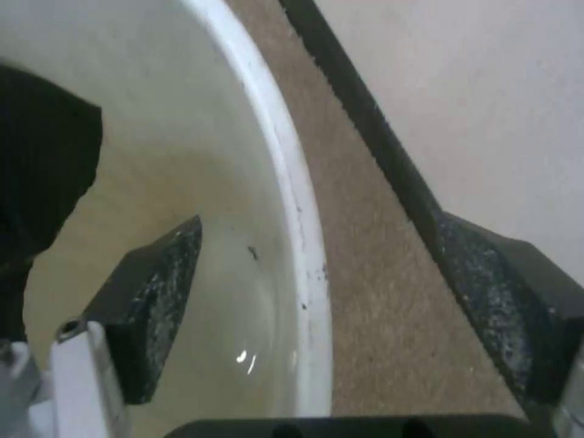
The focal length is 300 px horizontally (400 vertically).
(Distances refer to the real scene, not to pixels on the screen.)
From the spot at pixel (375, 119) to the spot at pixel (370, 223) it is 0.095 meters.
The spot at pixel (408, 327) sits 0.341 meters from the camera.
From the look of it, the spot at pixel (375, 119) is 0.357 meters from the camera.
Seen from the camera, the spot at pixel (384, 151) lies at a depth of 0.359 meters.
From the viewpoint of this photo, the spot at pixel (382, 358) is 0.334 meters away.
